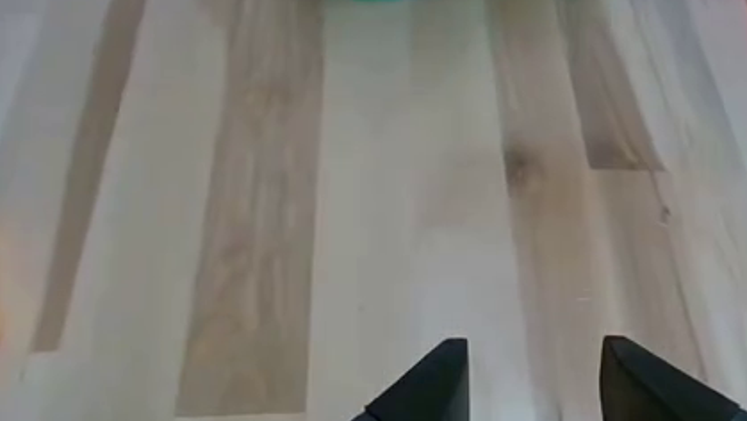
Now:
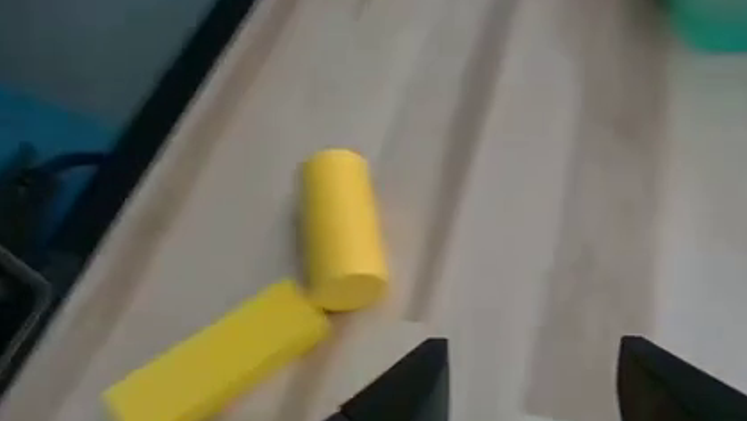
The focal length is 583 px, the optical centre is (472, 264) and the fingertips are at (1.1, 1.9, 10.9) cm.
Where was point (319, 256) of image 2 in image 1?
out of view
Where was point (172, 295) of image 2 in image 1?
out of view
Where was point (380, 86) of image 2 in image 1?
out of view
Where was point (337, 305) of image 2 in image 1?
out of view
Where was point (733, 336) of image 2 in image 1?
[397, 288]
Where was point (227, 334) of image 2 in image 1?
out of view
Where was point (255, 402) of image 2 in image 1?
out of view
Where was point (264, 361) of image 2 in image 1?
out of view
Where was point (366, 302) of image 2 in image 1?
out of view
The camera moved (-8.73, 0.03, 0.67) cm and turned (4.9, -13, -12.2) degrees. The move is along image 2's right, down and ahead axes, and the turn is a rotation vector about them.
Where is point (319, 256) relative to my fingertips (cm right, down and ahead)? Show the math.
Same point in image 1: out of view, so can't triangulate
Depth by eye ≈ 21.5 cm
Right of the camera = (x - centre x) × depth / focal length = (319 - 472) × 21.5 / 583 = -5.6 cm
Down from the camera = (y - centre y) × depth / focal length = (256 - 264) × 21.5 / 583 = -0.3 cm
Offset = (right, down, depth) - fingertips = (-5.6, -0.3, 21.5) - (1.1, 1.9, 10.9) = (-6.7, -2.2, 10.6) cm
Between the fingers? no
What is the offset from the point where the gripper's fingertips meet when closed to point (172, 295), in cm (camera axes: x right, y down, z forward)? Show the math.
Same point in image 1: out of view, so can't triangulate
Depth by eye ≈ 23.1 cm
Right of the camera = (x - centre x) × depth / focal length = (172 - 472) × 23.1 / 583 = -11.9 cm
Down from the camera = (y - centre y) × depth / focal length = (295 - 264) × 23.1 / 583 = 1.2 cm
Offset = (right, down, depth) - fingertips = (-11.9, 1.2, 23.1) - (1.1, 1.9, 10.9) = (-13.0, -0.7, 12.2) cm
Between the fingers? no
